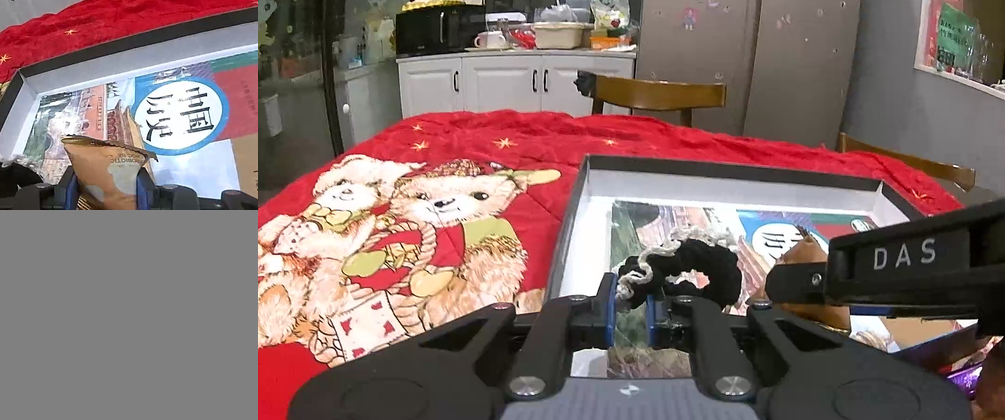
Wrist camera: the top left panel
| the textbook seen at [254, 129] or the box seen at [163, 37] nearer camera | the textbook |
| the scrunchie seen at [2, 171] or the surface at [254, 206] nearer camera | the surface at [254, 206] |
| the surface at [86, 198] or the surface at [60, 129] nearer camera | the surface at [86, 198] |
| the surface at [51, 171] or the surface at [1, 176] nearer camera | the surface at [1, 176] |
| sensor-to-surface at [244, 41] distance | 25.8 cm |
